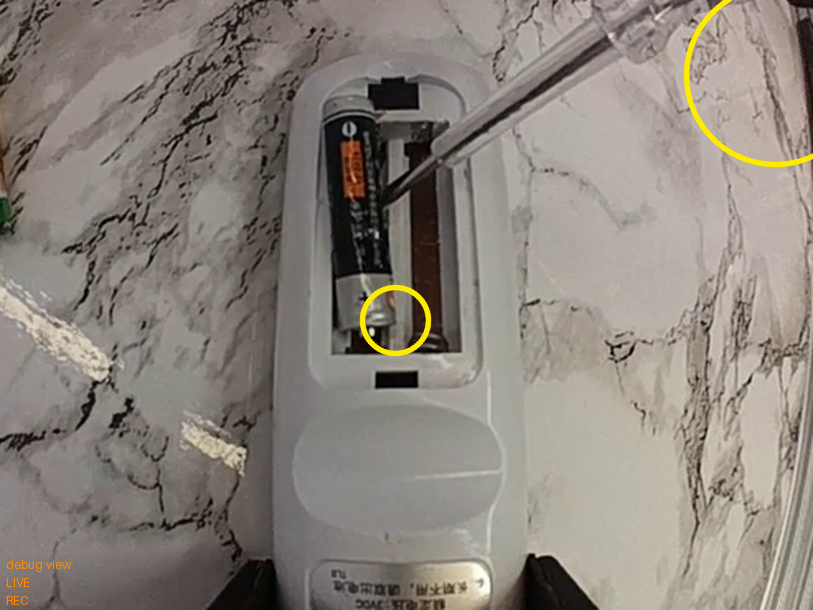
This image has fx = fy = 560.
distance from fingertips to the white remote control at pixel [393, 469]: 2.8 cm.
